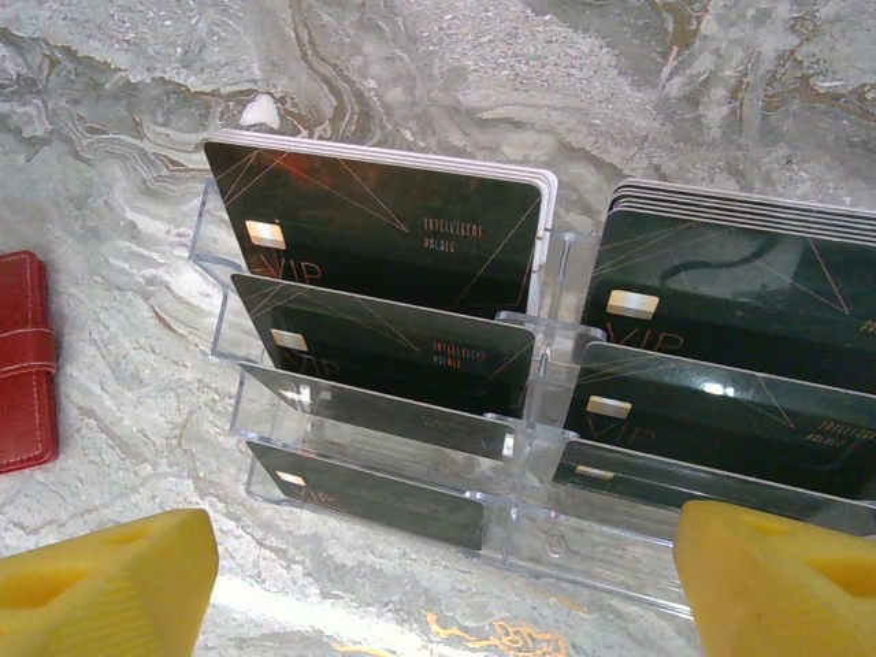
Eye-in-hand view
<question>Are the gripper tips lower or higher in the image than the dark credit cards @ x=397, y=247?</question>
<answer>In the image, the gripper tips appear lower than the dark credit cards @ x=397, y=247.</answer>
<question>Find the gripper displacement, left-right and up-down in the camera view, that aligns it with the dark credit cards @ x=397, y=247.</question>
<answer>The move is 1.2 centimetres left and 3.2 centimetres up.</answer>
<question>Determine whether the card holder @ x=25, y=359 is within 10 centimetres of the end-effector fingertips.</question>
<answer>No</answer>
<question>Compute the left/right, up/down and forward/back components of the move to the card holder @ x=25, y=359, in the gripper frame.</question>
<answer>Using the gripper's own axes, the move from the fingertips to the card holder @ x=25, y=359 is 19.3 centimetres left, 4.6 centimetres down and 14.8 centimetres forward.</answer>
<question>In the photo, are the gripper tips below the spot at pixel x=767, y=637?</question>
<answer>No.</answer>
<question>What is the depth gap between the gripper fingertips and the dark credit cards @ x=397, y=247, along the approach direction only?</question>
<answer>6.5 centimetres.</answer>
